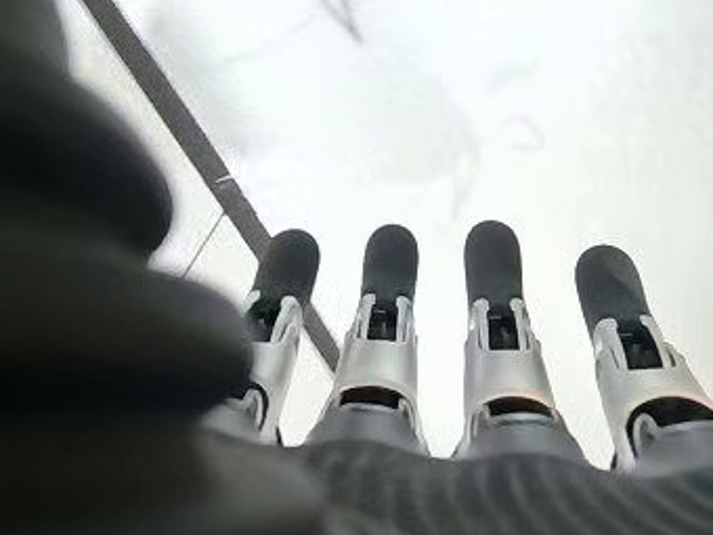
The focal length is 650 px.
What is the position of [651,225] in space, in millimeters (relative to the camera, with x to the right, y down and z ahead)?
(265, -39, 579)

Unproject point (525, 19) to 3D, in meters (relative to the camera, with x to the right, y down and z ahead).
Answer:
(0.134, -0.197, 0.502)

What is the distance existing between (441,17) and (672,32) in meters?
0.182

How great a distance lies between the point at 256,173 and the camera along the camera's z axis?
0.596m

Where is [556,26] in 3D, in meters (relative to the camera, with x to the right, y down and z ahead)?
(0.159, -0.192, 0.502)

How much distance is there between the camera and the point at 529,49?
513 millimetres

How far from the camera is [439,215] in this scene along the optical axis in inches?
23.41

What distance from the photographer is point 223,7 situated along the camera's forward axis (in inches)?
20.49

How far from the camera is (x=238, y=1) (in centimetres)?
51.6

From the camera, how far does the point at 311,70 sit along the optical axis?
53.9cm

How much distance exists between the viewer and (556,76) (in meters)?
0.521

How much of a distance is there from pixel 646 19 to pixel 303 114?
288 mm

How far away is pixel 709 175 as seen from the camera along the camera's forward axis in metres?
0.554

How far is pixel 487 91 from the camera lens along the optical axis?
1.748 ft

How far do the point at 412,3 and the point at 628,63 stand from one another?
0.181 metres
